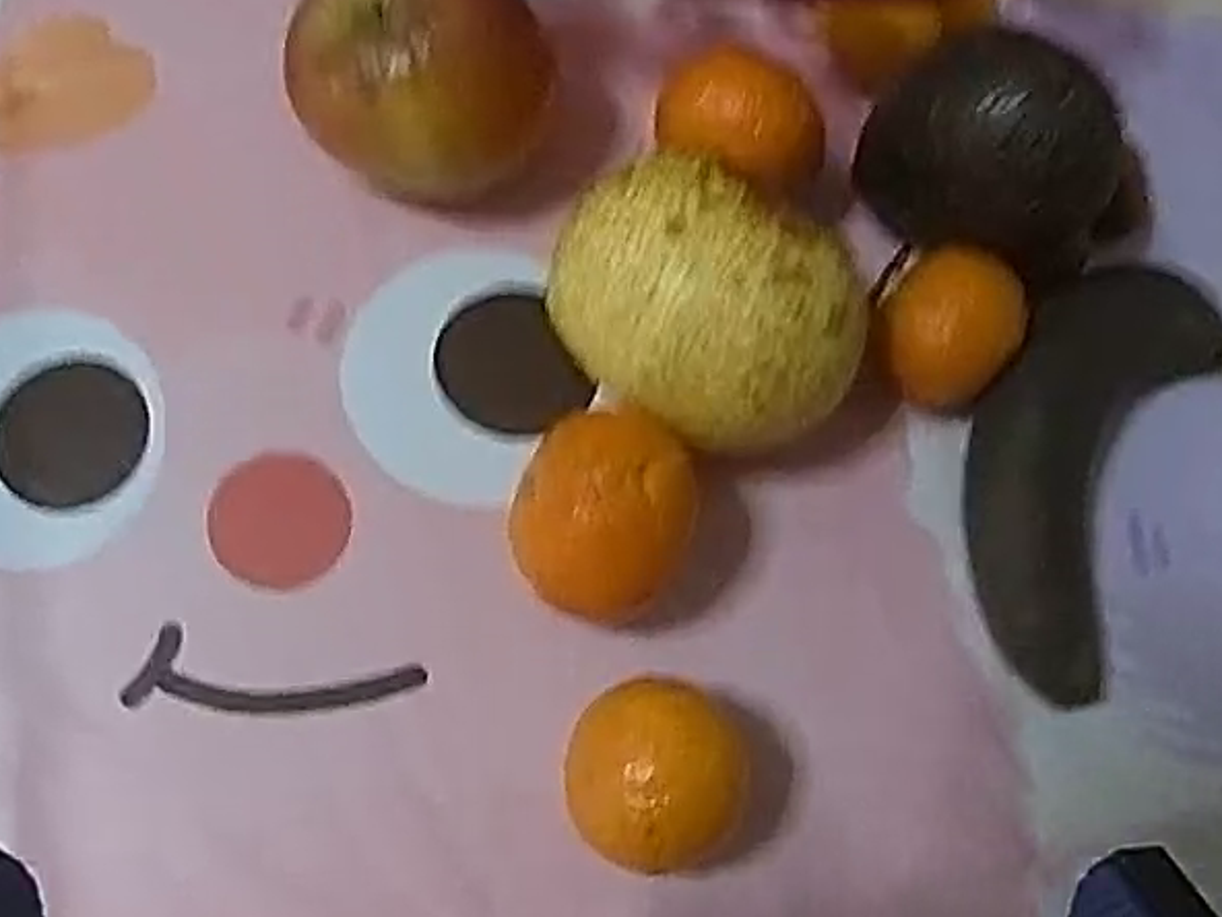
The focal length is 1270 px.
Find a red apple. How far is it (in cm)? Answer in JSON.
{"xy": [420, 62], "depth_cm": 27.9}
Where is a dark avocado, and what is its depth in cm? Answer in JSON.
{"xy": [993, 135], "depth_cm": 26.9}
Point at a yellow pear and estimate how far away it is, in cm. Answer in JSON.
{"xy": [709, 300], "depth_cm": 26.0}
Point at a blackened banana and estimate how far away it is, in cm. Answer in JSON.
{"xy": [1066, 471], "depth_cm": 29.4}
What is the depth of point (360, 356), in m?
0.311
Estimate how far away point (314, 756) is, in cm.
27.8
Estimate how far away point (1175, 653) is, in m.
0.303
